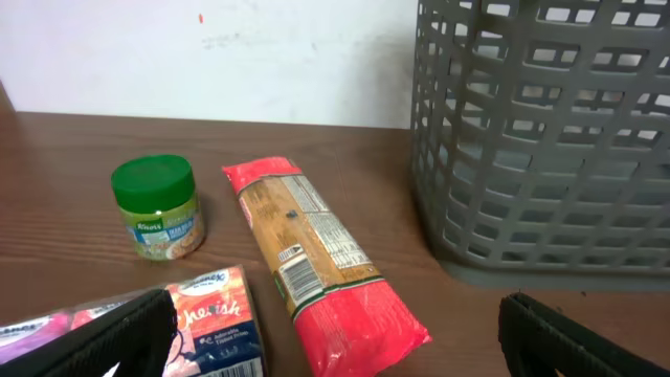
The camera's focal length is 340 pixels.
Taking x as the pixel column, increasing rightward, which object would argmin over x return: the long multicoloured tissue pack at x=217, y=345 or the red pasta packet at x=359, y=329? the long multicoloured tissue pack
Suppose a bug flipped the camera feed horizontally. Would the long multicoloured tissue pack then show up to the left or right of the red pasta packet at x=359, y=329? right
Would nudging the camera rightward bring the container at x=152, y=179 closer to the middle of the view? no
